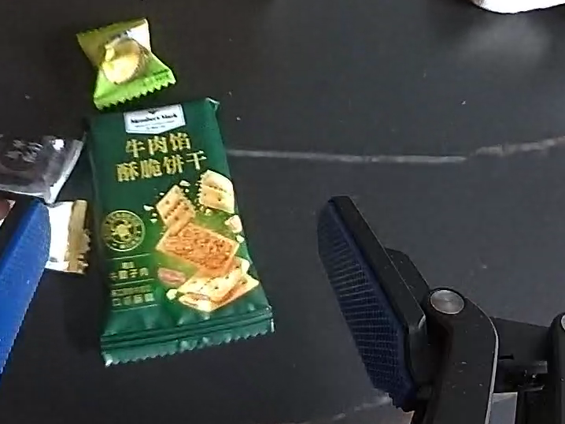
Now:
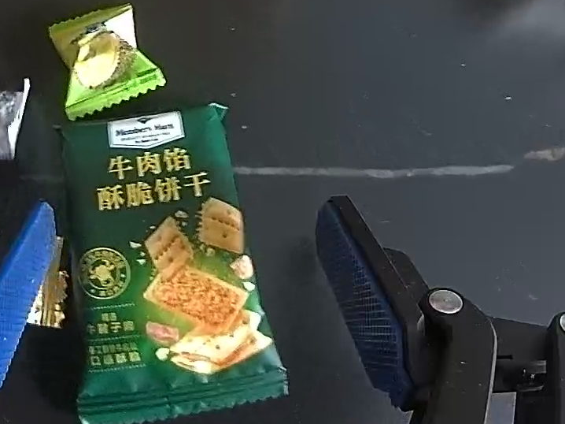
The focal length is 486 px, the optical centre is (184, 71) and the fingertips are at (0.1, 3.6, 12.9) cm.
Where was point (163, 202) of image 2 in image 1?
[169, 174]
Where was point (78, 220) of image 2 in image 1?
[101, 189]
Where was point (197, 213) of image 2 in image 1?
[197, 182]
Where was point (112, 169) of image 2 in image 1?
[129, 149]
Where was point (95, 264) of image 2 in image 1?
[116, 223]
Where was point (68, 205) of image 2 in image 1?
[94, 177]
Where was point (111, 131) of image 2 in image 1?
[127, 120]
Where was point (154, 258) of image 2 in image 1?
[164, 217]
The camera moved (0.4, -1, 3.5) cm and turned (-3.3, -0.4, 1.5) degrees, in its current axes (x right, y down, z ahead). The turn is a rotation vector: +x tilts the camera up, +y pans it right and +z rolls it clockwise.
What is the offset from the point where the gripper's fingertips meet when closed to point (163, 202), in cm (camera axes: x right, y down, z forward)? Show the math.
Same point in image 1: (169, 174)
Lens distortion: small
Without the rotation = (169, 174) rotated by (3.3, 0.4, -1.5) degrees = (175, 145)
Shift in y = 145 − 202 = -57 px
Pixels from centre = 145 − 71 = 74 px
Depth = (focal length × move down − pixels from centre × move ahead) / shift = (486 × (-1) − 74 × 3.5) / (-57) = (-486 − 259) / (-57) = -745 / (-57) = 13.1 cm
Right of the camera = (x − centre x) × depth / focal length = (163 − 184) × 13.1 / 486 = -0.6 cm
Down from the camera = (y − centre y) × depth / focal length = (202 − 71) × 13.1 / 486 = 3.5 cm
From the fingertips = (right, down, depth) − fingertips = (-0.6, 3.5, 13.1) − (0.1, 3.6, 12.9) = (-0.7, -0.1, 0.2) cm
Would the fingertips close on that exact spot? yes
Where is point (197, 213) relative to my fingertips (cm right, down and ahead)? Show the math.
Same point in image 1: (197, 182)
Lens distortion: small
Without the rotation = (197, 182) rotated by (3.3, 0.4, -1.5) degrees = (203, 153)
Shift in y = 153 − 213 = -60 px
Pixels from centre = 153 − 71 = 82 px
Depth = (focal length × move down − pixels from centre × move ahead) / shift = (486 × (-1) − 82 × 3.5) / (-60) = (-486 − 287) / (-60) = -773 / (-60) = 12.9 cm
Right of the camera = (x − centre x) × depth / focal length = (197 − 184) × 12.9 / 486 = 0.3 cm
Down from the camera = (y − centre y) × depth / focal length = (213 − 71) × 12.9 / 486 = 3.8 cm
From the fingertips = (right, down, depth) − fingertips = (0.3, 3.8, 12.9) − (0.1, 3.6, 12.9) = (0.2, 0.2, 0.0) cm
Would the fingertips close on that exact spot? yes
